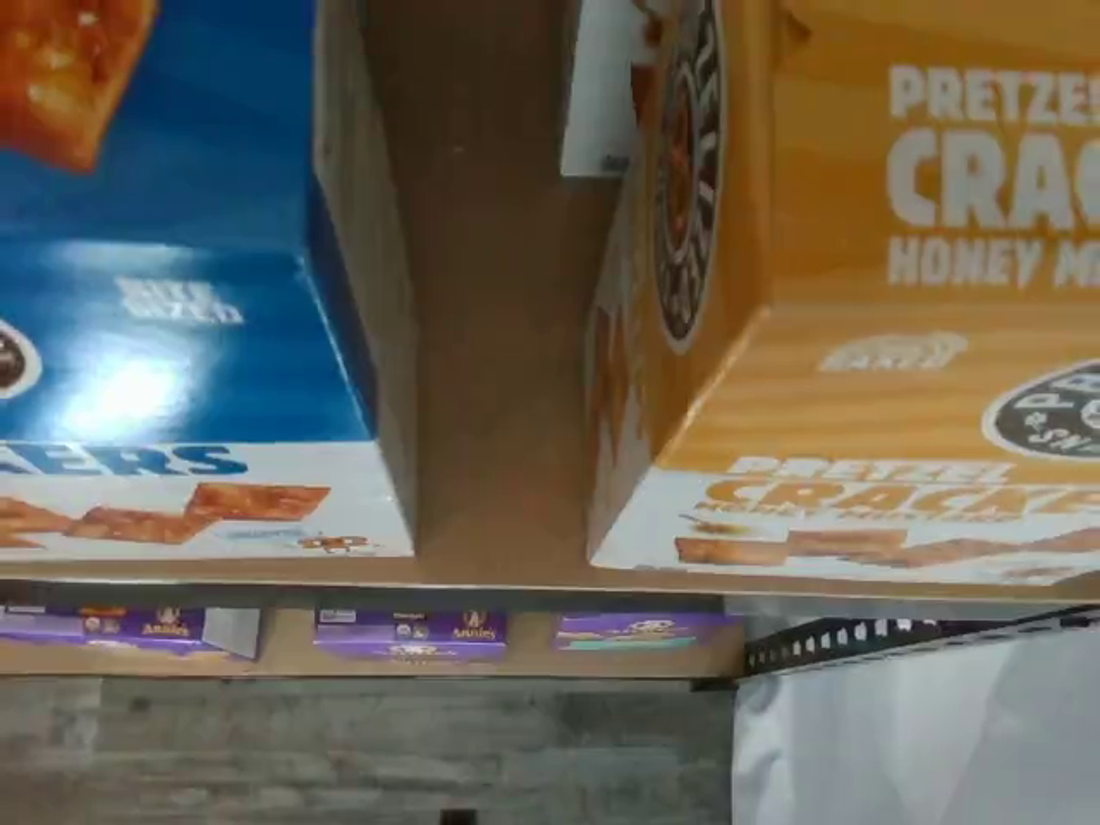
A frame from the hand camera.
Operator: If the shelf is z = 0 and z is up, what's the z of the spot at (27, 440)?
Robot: Its height is 13.4 centimetres.
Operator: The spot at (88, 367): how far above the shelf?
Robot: Its height is 17.0 centimetres.
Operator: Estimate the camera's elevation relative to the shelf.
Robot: The camera is at 31.3 centimetres.
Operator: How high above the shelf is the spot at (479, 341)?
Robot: It's 0.0 centimetres up.
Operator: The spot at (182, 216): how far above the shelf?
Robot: It's 21.2 centimetres up.
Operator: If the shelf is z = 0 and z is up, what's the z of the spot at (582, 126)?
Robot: It's 3.1 centimetres up.
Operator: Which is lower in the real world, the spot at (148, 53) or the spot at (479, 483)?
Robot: It's the spot at (479, 483).
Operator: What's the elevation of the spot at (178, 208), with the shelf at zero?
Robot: Its height is 21.3 centimetres.
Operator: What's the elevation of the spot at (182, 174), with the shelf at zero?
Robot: It's 21.4 centimetres up.
